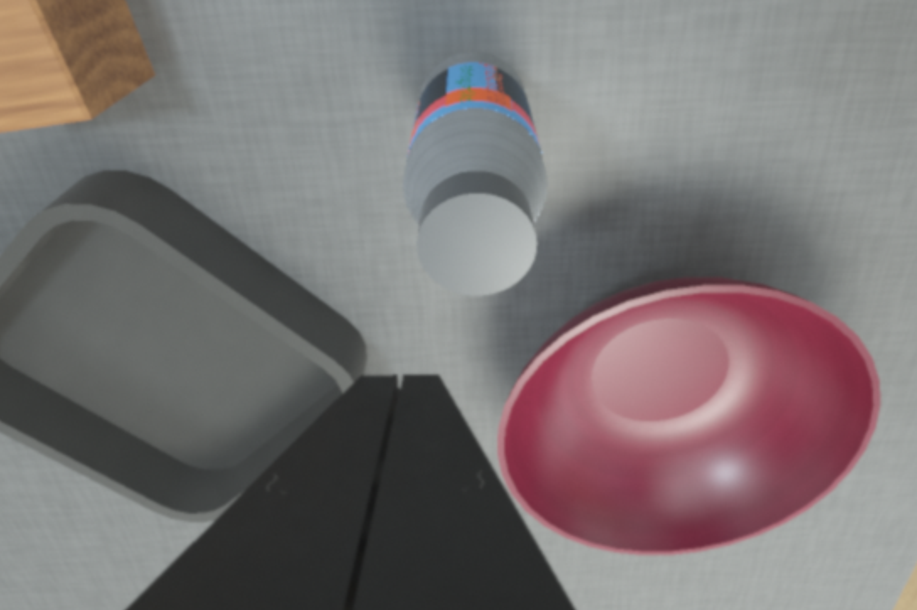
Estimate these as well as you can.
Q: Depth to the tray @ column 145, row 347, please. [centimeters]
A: 30.4 centimeters.
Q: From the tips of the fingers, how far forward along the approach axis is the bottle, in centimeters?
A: 8.3 centimeters.
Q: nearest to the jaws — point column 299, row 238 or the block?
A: The block.
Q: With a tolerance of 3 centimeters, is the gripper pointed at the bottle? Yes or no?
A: Yes.
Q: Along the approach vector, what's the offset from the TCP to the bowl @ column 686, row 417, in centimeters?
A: 17.7 centimeters.
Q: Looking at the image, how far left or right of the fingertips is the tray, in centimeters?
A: Left: 14.8 centimeters.
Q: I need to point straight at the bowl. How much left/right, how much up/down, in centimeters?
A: Right: 12.0 centimeters, then down: 19.2 centimeters.
